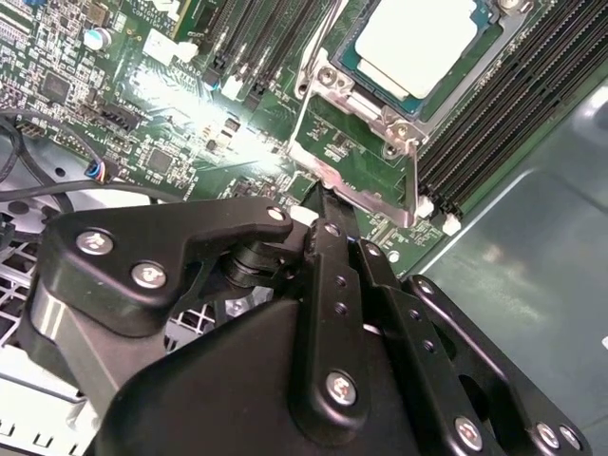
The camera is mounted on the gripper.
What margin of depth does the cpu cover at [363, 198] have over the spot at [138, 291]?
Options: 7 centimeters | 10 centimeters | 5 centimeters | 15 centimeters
10 centimeters
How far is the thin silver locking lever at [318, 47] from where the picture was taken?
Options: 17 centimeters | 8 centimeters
17 centimeters
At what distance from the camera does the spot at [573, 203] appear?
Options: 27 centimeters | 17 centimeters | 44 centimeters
17 centimeters
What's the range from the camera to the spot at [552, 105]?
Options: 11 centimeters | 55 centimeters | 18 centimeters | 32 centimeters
18 centimeters
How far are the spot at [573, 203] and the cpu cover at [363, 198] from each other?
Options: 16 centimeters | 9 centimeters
9 centimeters
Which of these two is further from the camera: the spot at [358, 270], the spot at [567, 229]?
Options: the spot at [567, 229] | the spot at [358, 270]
the spot at [567, 229]
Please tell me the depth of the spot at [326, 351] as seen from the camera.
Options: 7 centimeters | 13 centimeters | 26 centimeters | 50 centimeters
7 centimeters
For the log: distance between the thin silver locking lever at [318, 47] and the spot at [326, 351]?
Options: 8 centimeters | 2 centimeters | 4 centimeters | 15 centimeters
15 centimeters
